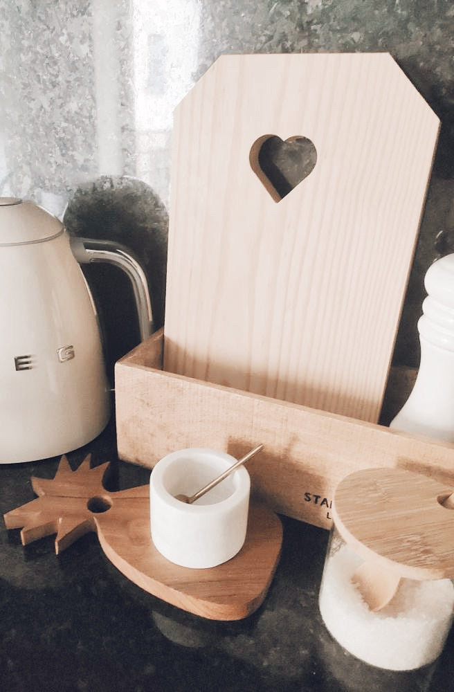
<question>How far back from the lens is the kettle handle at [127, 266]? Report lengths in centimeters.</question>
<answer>Approx. 66 centimeters.</answer>
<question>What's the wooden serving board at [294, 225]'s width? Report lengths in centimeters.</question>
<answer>Approx. 19 centimeters.</answer>
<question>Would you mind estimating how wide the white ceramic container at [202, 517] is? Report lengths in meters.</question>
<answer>Approx. 0.07 meters.</answer>
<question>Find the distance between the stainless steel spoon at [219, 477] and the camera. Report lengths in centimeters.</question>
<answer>Approx. 54 centimeters.</answer>
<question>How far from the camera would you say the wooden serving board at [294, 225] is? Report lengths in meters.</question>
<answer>Approx. 0.59 meters.</answer>
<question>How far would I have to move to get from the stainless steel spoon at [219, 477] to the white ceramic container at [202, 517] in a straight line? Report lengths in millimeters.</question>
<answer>Approx. 43 millimeters.</answer>
